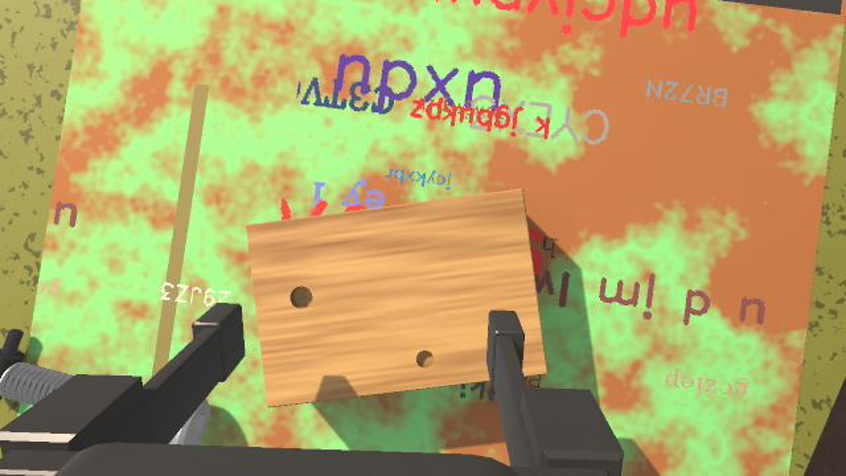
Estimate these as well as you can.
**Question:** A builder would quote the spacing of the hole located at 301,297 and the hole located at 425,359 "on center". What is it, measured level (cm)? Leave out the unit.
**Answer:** 5.3

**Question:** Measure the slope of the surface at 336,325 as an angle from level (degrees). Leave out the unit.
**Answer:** 0

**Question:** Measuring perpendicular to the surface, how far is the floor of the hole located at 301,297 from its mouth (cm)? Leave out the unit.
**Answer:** 0.6

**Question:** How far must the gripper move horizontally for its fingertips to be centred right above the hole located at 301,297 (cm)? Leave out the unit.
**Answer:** 3.0

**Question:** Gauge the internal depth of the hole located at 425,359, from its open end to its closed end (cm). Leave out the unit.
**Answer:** 0.3

